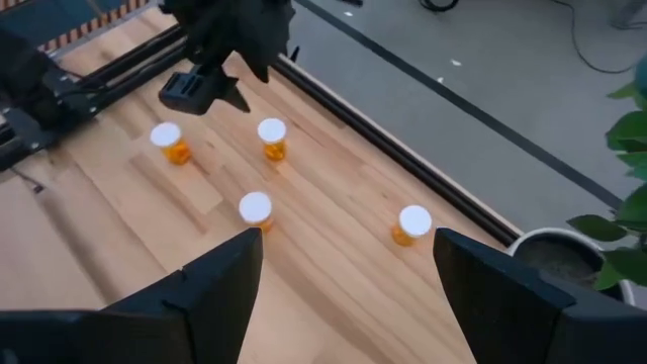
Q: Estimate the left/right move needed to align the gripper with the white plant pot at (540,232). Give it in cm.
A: 24.3 cm to the right
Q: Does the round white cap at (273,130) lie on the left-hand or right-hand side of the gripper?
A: Left
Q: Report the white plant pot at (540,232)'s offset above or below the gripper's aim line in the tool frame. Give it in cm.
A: 12.9 cm down
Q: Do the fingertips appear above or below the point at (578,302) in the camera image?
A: Above
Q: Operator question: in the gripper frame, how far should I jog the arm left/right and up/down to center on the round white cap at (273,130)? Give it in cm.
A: 8.8 cm to the left; 4.8 cm down
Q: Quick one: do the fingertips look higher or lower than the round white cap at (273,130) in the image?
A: Lower
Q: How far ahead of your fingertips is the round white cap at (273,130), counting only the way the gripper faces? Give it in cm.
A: 42.1 cm
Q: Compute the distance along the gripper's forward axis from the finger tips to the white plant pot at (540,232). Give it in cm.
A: 23.9 cm
